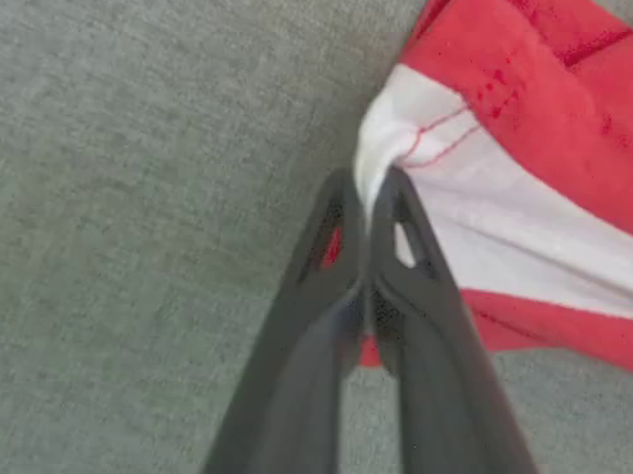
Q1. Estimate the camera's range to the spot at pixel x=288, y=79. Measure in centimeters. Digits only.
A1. 13.4

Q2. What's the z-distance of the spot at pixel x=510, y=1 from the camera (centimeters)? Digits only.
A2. 14.7

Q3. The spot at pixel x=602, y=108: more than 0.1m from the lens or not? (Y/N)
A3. Y

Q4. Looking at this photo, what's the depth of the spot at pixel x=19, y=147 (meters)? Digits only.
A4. 0.121

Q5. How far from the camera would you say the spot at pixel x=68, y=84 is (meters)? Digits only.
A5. 0.122

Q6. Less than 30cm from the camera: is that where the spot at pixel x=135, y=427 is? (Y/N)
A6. Y

